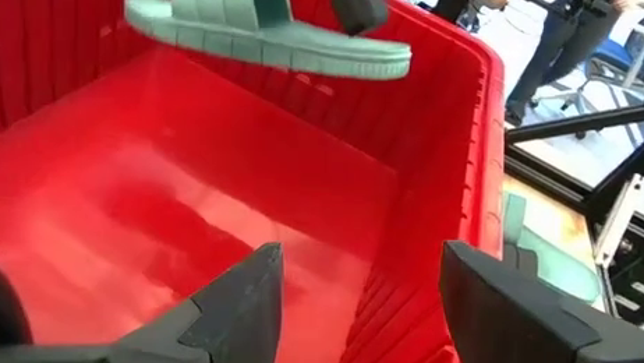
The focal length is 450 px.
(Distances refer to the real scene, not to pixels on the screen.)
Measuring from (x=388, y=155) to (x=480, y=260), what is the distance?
0.541 meters

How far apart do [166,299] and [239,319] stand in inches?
13.68

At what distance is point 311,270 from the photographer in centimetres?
46.2

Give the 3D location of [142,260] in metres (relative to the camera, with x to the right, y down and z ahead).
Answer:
(-0.159, 0.070, 0.400)

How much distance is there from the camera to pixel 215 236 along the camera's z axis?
17.59 inches

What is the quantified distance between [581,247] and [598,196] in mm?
104

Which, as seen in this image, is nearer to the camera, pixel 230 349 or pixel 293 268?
pixel 230 349

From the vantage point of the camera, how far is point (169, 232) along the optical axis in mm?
431

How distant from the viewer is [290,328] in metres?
0.407

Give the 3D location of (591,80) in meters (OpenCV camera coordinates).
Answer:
(1.997, -0.749, 3.311)

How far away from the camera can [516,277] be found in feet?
0.269

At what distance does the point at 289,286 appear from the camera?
0.438 metres

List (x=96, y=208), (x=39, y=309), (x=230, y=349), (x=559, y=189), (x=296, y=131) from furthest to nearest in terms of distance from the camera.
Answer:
(x=559, y=189)
(x=296, y=131)
(x=96, y=208)
(x=39, y=309)
(x=230, y=349)

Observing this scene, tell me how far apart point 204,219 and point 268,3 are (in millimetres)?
216

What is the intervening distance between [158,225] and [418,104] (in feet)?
1.121

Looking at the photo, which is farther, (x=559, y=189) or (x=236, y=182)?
(x=559, y=189)

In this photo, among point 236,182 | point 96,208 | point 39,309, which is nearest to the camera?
point 39,309

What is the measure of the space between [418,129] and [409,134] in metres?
0.020

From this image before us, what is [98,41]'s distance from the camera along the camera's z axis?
1.657ft

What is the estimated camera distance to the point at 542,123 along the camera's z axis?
721 mm

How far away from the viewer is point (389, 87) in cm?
57.4

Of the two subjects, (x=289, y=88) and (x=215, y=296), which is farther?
(x=289, y=88)

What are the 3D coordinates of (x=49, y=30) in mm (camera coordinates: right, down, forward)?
(-260, -144, 428)
